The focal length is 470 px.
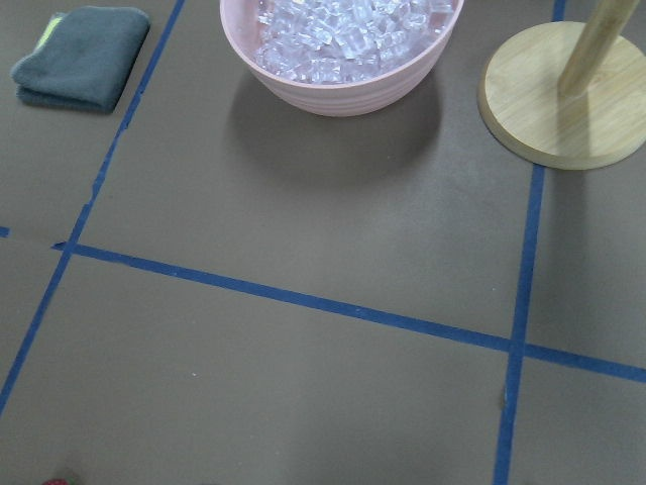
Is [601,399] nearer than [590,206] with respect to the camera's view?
Yes

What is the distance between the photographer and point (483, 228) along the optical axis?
389mm

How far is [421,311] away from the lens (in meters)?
0.374

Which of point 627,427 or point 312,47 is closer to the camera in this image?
point 627,427

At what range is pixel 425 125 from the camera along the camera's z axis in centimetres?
43.0

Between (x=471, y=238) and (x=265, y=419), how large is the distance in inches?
8.67

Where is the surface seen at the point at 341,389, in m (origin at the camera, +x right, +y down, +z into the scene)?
(0.014, 0.115, 0.362)

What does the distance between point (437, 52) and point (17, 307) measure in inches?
16.90

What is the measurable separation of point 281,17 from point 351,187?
168 mm

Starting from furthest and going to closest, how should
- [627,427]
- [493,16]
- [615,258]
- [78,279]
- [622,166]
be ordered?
[493,16], [78,279], [622,166], [615,258], [627,427]

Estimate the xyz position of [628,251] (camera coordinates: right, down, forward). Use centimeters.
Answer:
(24.0, 0.8, 36.7)

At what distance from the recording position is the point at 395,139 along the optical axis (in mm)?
430

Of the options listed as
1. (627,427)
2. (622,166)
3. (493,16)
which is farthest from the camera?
(493,16)

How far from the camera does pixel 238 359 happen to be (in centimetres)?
38.1

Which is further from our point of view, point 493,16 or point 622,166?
point 493,16

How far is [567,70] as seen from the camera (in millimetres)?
388

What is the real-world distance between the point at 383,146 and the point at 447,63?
10.8cm

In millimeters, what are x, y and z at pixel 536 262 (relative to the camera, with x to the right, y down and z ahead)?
(170, 17, 374)

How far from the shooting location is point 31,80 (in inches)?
19.43

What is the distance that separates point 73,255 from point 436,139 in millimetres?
353

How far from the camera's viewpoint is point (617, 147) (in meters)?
0.385

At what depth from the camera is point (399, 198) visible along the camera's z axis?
0.409m

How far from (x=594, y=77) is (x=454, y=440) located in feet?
1.068
